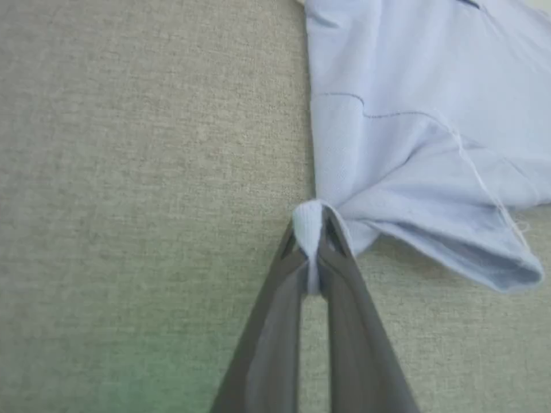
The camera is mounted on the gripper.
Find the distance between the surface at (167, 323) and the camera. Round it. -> 11 cm
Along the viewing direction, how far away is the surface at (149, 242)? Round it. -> 11 cm
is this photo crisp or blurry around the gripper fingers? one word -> blurry
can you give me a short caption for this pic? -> gripper pinching pale blue fabric
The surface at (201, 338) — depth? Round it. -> 11 cm
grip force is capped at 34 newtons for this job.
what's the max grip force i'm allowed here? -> the grip force is capped at 34 newtons.
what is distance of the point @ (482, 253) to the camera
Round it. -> 12 cm
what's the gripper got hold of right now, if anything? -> it's pinching a bit of the pale blue fabric between its fingertips.
